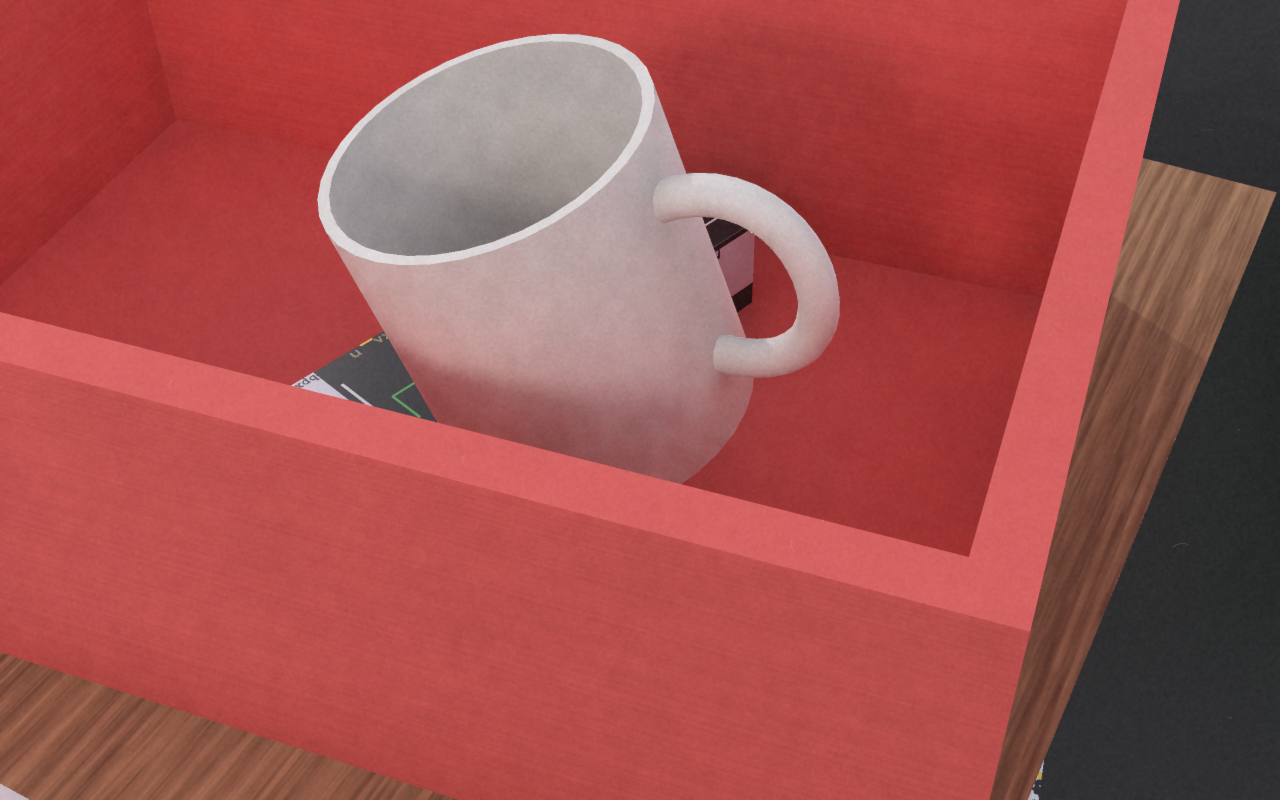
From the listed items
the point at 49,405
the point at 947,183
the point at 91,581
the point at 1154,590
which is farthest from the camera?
the point at 1154,590

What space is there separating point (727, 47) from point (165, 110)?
0.787 ft

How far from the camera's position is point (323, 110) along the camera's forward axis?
0.596 m

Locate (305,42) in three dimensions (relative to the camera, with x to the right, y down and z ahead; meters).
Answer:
(-0.123, -0.132, 0.578)

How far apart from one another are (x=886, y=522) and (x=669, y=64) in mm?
175

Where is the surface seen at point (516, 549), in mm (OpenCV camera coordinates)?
(-25, 31, 321)

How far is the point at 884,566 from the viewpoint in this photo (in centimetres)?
29.5

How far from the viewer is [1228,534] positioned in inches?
55.38

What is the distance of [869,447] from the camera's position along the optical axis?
19.07 inches

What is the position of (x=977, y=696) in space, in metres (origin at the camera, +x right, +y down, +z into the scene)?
(0.065, 0.057, 0.300)

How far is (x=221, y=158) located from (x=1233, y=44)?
1.739m

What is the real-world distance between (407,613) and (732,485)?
0.487 ft

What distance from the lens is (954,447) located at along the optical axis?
484 millimetres

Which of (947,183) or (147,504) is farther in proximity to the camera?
(947,183)

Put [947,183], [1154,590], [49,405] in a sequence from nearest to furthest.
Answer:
[49,405] < [947,183] < [1154,590]

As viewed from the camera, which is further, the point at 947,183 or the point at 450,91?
the point at 947,183

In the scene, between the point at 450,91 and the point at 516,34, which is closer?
the point at 450,91

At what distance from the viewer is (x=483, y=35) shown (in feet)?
1.795

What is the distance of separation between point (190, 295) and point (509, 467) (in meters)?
0.268

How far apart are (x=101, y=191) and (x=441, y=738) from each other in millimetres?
307

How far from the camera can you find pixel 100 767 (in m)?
0.407

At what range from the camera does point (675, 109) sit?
53.9 cm

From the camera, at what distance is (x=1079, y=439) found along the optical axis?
1.607 ft
